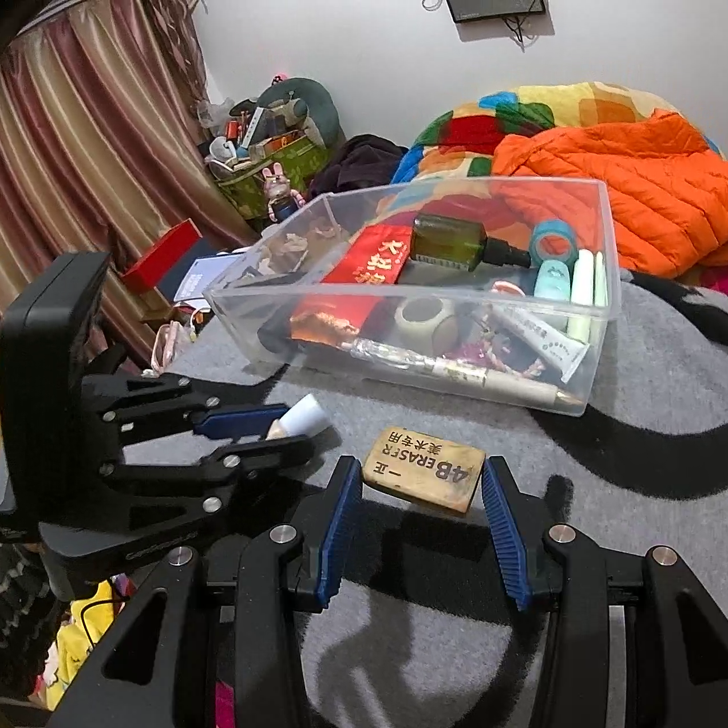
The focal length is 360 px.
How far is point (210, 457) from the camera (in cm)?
14.0
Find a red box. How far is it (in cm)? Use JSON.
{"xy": [377, 261], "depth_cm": 25.9}
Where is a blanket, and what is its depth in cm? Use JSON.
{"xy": [655, 430], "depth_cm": 15.2}
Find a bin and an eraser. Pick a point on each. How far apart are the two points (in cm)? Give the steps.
Bin: pixel (592, 367), depth ≈ 14.2 cm
Eraser: pixel (424, 470), depth ≈ 11.8 cm
Gap across the image ≈ 8.2 cm
Depth gap = 14.2 − 11.8 = 2.4 cm
Total distance = √(gap across the image² + depth gap²) = √(8.2² + 2.4²) = 8.5 cm
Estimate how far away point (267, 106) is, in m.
1.336
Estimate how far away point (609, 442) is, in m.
0.157
